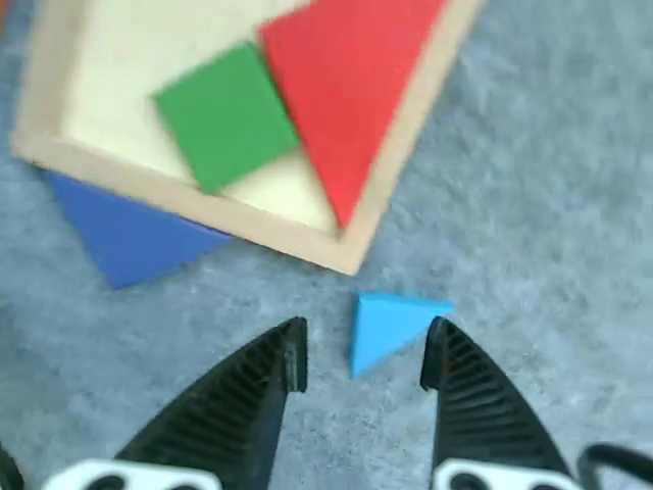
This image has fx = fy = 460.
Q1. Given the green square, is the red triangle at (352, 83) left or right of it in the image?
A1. Right

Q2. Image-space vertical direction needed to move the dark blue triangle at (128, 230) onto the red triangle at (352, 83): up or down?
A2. Up

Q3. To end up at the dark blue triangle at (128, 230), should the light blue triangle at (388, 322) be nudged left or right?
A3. Left

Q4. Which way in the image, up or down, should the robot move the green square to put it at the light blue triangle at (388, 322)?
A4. Down

